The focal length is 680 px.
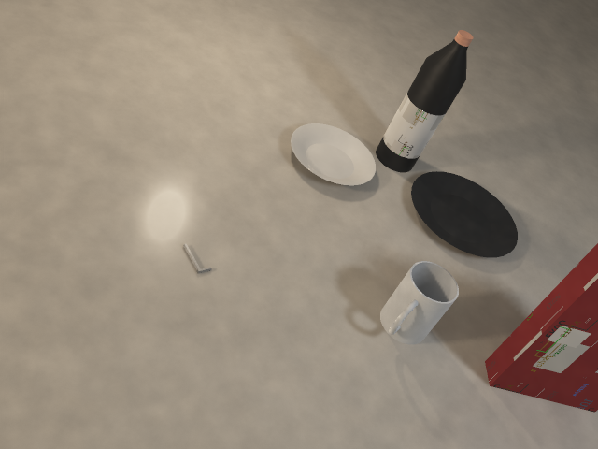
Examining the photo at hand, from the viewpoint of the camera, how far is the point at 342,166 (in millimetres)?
1369

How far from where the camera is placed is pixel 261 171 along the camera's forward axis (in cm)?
127.7

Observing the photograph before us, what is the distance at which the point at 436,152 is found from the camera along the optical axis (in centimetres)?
153.9

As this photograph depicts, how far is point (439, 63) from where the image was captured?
1.27 meters

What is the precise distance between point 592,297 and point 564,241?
55.3 cm

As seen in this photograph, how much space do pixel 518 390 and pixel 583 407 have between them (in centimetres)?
12.6

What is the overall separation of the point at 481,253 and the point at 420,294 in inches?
12.86

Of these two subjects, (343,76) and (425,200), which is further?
(343,76)

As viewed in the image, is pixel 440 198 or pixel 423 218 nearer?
pixel 423 218

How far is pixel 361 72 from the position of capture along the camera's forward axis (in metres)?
1.67

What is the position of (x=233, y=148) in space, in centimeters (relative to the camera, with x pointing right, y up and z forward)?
(-12.6, 14.6, 129.7)

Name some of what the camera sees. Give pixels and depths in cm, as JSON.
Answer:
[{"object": "mug", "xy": [417, 307], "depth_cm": 104.5}, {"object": "plate", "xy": [464, 214], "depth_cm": 140.1}, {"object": "bottle", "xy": [425, 105], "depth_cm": 131.8}]

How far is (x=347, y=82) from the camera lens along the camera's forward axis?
1.61 metres

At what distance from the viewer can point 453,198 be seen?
4.680 feet

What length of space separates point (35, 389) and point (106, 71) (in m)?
0.70

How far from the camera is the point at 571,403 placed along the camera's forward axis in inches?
44.32

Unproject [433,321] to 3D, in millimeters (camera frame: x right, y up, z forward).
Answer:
(211, -152, 1064)

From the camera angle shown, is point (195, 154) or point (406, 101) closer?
point (195, 154)
